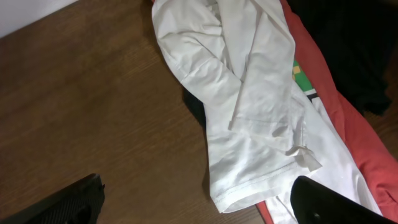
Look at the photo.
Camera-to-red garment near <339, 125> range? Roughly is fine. 11 in
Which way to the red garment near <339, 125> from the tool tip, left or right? right
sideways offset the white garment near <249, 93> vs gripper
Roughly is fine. right: 3 in
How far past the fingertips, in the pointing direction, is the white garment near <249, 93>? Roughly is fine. 7 in
